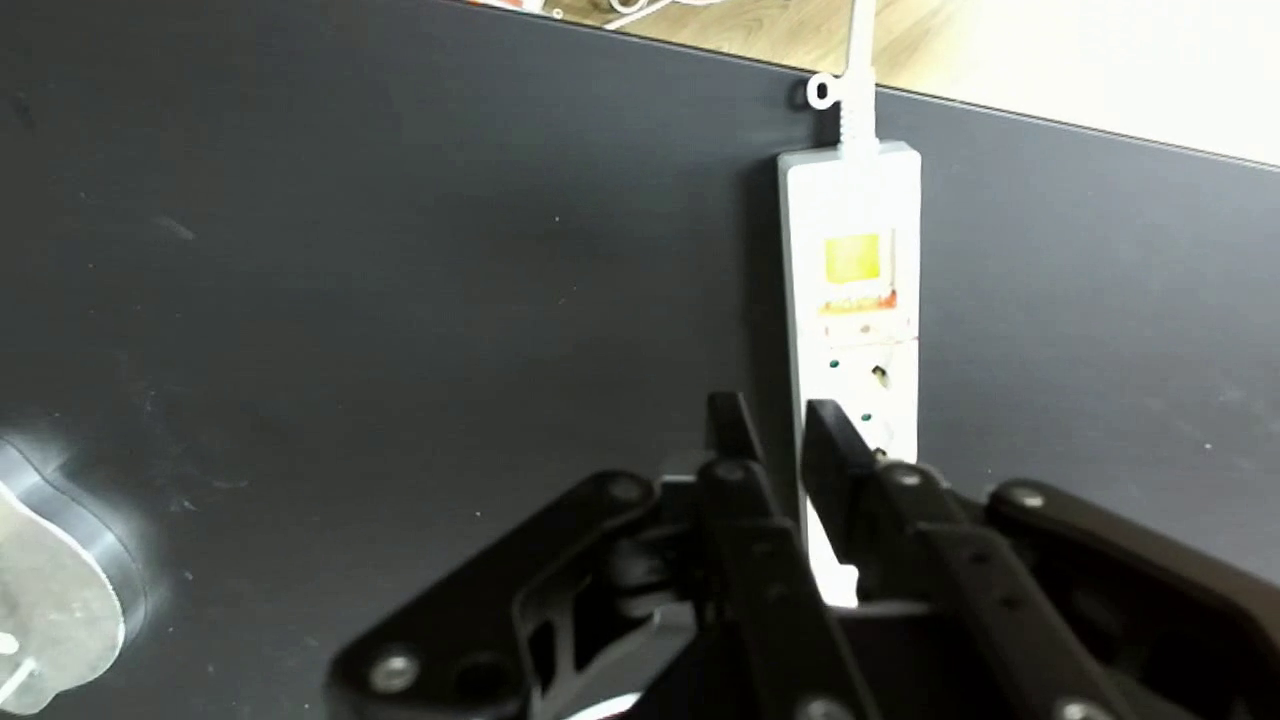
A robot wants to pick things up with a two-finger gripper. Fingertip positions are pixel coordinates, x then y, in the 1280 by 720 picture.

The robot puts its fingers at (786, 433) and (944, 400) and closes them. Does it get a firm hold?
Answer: No

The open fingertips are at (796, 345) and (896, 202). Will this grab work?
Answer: No

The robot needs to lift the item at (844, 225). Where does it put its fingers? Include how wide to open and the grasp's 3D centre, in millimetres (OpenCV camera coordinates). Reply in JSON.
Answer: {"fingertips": [[761, 287], [927, 267]], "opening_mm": 72, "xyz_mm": [88, -38, 322]}

